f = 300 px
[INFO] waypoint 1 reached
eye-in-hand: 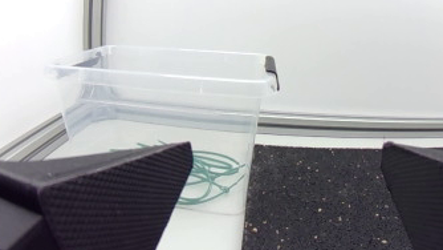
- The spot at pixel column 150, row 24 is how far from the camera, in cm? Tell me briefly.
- Maybe 61.7 cm.
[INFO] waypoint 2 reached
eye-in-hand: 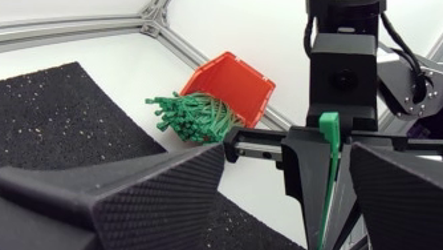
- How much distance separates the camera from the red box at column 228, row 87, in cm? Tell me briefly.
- Somewhere near 72.0 cm.
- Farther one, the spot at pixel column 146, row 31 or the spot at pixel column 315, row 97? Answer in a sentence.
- The more distant is the spot at pixel column 146, row 31.
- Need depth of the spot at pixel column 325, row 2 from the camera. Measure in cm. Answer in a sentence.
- That's 21.1 cm.
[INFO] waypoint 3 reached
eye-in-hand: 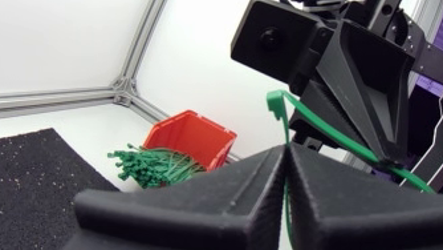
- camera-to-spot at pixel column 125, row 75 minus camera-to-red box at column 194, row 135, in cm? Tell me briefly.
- Roughly 15.5 cm.
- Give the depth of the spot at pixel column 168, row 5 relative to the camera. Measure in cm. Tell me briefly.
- About 87.6 cm.
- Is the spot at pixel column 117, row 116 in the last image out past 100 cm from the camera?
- No
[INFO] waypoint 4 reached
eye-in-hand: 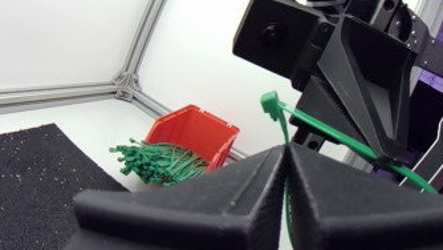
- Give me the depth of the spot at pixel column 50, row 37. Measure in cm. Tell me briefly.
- Estimated at 61.9 cm.
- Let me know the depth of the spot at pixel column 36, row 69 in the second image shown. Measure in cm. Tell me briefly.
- Around 46.4 cm.
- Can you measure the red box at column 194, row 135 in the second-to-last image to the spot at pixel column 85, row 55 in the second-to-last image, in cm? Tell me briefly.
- Just about 37.0 cm.
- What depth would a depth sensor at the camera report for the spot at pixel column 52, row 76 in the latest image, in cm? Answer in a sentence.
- It's roughly 68.5 cm from the lens.
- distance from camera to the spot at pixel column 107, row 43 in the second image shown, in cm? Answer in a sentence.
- That's 68.1 cm.
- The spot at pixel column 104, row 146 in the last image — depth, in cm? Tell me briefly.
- Somewhere near 64.6 cm.
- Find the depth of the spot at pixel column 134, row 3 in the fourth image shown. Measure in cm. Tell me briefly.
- Depth: 81.5 cm.
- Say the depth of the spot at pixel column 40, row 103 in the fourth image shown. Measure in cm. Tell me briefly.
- Depth: 63.7 cm.
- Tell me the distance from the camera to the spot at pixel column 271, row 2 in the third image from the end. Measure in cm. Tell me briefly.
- Maybe 73.0 cm.
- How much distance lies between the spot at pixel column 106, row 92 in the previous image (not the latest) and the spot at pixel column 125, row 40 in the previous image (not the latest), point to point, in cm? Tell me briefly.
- Roughly 16.8 cm.
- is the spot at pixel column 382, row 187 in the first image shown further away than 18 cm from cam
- Yes
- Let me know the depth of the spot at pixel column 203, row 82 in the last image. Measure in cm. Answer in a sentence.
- I'd say 87.5 cm.
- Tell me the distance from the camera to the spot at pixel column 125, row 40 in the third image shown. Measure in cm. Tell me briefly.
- 87.9 cm from the camera.
